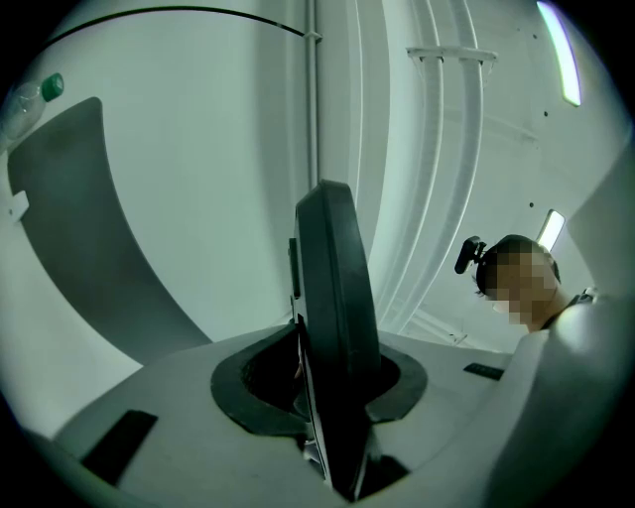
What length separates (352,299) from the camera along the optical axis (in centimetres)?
6.4

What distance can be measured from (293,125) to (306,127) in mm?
82

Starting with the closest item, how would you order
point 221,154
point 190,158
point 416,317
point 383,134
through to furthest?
point 190,158 → point 221,154 → point 383,134 → point 416,317

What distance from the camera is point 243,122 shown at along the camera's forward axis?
0.43 metres

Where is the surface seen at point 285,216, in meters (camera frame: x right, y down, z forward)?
(-0.160, -0.186, 0.762)

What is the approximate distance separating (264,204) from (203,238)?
296mm

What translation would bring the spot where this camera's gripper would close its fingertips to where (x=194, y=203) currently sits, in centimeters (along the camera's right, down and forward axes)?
(-43.6, -22.5, 32.3)

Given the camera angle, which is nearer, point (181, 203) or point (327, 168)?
point (181, 203)

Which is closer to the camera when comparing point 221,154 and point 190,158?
point 190,158

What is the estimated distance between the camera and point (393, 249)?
1.12m

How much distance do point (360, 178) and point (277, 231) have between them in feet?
1.84

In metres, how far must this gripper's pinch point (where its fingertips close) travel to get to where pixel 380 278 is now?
1.34

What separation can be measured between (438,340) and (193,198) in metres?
2.90

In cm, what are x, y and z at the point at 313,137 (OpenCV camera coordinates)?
(-1.4, -57.9, 64.5)

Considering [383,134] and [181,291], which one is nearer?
[181,291]

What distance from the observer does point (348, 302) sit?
6.3cm

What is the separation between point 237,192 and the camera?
1.763 feet

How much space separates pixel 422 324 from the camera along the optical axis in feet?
5.68

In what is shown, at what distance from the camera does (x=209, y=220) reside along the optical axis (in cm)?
49.4

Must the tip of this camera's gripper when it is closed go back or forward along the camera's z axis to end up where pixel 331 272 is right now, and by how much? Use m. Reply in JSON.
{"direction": "back", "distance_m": 0.042}

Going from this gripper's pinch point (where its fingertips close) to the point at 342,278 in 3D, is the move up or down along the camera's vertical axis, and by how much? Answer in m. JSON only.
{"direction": "up", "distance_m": 0.042}

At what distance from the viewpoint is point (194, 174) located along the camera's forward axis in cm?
39.6

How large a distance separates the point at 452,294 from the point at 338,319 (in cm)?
226.4

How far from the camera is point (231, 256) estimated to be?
2.021ft

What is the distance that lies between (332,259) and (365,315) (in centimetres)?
3.0

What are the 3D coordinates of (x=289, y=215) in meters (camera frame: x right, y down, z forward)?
(-0.142, -0.196, 0.781)

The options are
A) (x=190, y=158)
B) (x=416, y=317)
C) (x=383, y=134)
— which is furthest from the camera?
(x=416, y=317)
